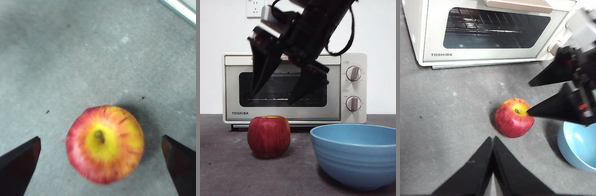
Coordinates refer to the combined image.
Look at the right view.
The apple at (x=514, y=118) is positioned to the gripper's right.
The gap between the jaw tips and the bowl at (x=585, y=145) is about 37.1 centimetres.
